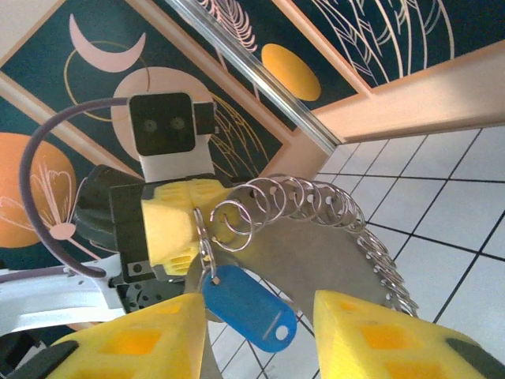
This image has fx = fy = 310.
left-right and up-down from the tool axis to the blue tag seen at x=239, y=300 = 1 cm to the left / 3 cm down
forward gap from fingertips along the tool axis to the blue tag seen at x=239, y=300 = 3 cm
